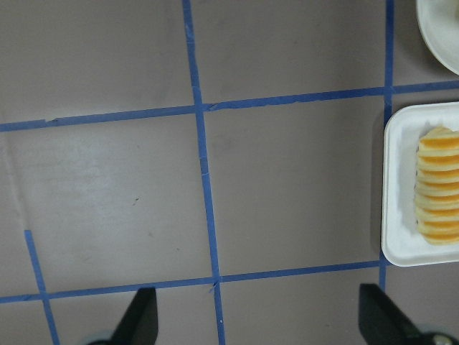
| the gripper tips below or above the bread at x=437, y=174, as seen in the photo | below |
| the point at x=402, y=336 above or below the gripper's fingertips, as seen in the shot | below |
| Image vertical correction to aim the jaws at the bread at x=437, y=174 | up |
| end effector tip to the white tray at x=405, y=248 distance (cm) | 38.8 |
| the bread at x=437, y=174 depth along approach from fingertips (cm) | 24.8 |
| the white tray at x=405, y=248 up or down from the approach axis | down |
